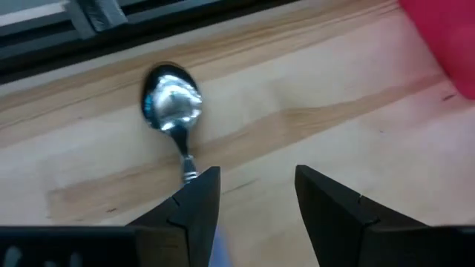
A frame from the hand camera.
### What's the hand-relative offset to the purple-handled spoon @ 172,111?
Shift 0.048 m to the left, 0.021 m up and 0.038 m forward.

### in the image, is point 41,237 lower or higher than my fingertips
In the image, point 41,237 appears lower than the fingertips.

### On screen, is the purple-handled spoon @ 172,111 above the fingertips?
Yes.

